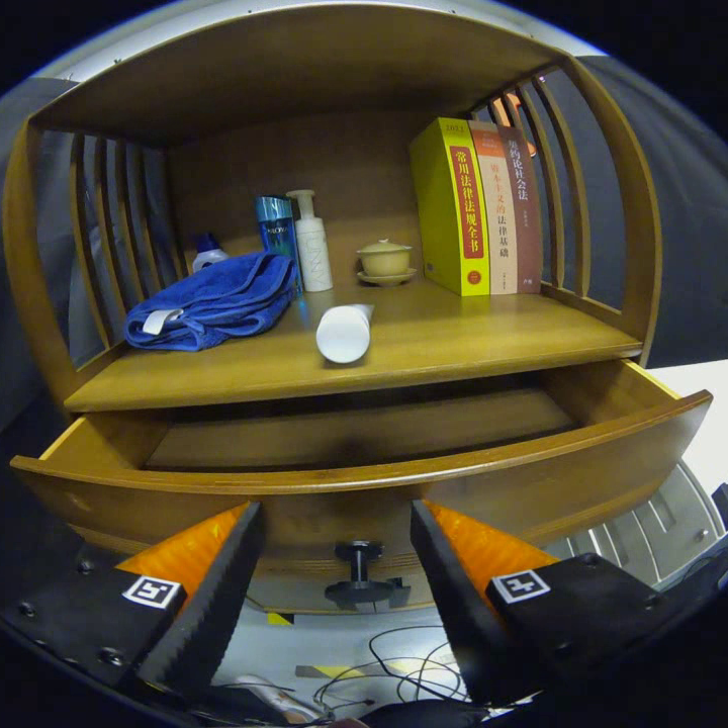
Input: how wide is the white tube at 345,332, more than 2.2 cm? (yes/no)
Output: Yes
Input: Tell me the distance from the camera to the blue box at 276,228.
Output: 46 cm
Input: Next: the wooden drawer at 511,475 or the white tube at 345,332, which is closer to the camera?
Output: The wooden drawer
Input: closest to cam between the countertop at 470,344 and the crumpled blue towel at 217,303?
Output: The countertop
Input: Estimate the camera's range to the white pump bottle at 312,243.
Output: 50 cm
